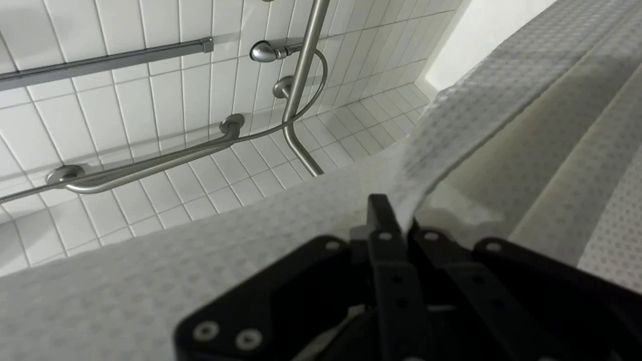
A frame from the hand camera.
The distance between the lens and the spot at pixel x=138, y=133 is 0.905 m.
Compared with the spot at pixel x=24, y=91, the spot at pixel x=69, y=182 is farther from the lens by 0.180 m.
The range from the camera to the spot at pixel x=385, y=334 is 0.075 m.
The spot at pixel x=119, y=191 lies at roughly 0.980 m from the camera.
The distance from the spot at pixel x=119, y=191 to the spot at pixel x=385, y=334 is 1.059 m.
